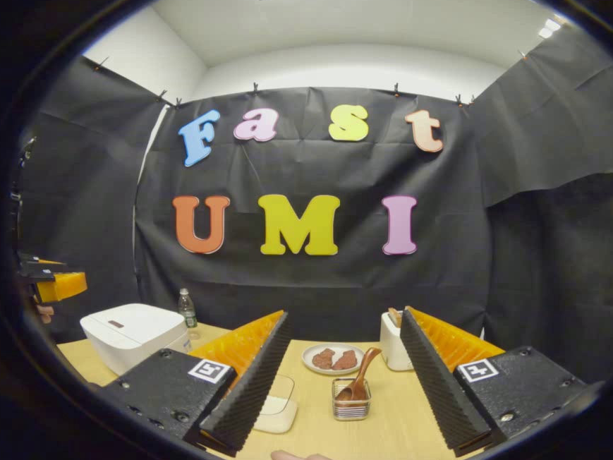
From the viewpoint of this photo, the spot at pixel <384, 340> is 60.8 cm away.
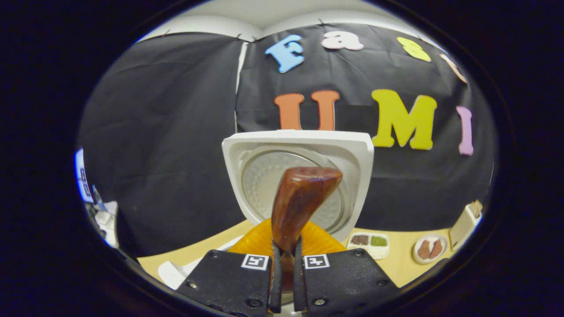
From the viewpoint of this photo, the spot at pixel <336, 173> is 7.8 cm away.
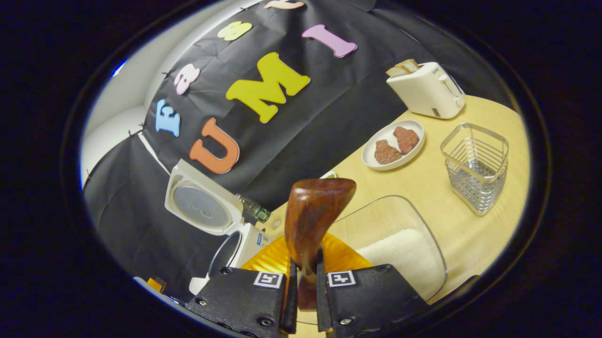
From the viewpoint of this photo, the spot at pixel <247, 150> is 76.6 cm away.
